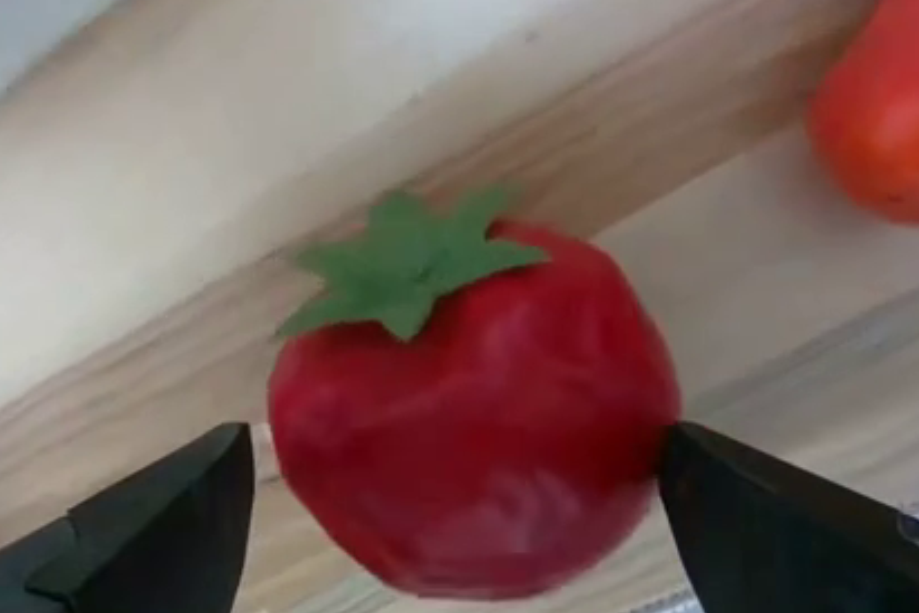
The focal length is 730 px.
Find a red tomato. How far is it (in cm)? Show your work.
Location: (475, 428)
Endpoints: (425, 324), (569, 579)
Span in pixels = sqrt((569 - 425)^2 + (579 - 324)^2) = 293 px
Physical span ≈ 4.6 cm
Depth = focal length * physical span / span in pixels = 730 * 4.6 / 293 = 11.5 cm
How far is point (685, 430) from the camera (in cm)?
10.2
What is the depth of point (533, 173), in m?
0.15
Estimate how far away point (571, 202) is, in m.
0.15
